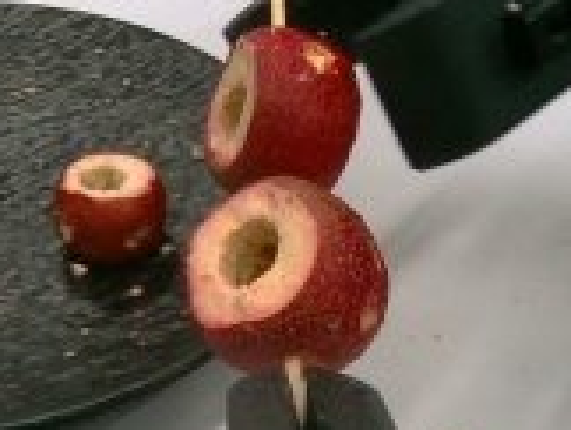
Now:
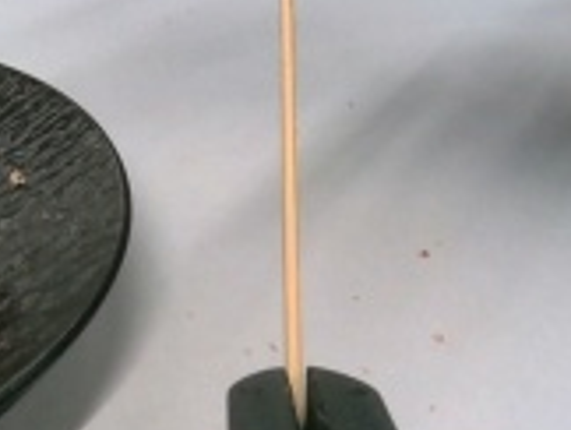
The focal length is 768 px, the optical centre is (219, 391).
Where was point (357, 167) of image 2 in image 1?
[513, 173]
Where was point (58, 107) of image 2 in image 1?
hidden
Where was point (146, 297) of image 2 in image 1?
hidden
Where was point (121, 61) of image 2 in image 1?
hidden
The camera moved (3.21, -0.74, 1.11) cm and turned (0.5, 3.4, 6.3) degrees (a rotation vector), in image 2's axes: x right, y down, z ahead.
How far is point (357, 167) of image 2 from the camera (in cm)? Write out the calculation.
Same point in image 1: (513, 173)
Lens distortion: small
Without the rotation = (513, 173) rotated by (-0.5, -3.4, -6.3) degrees = (437, 157)
Disparity in x = 437 − 357 = 80 px
Pixels from centre = 437 − 219 = 218 px
Depth = (focal length × move right − pixels from centre × move ahead) / disparity = (768 × 3.21 − 218 × 1.11) / 80 = (2465.28 − 241.98) / 80 = 2223.3 / 80 = 27.8 cm
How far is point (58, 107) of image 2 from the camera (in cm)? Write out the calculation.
Same point in image 1: hidden, so can't triangulate
Depth by eye ≈ 24.7 cm
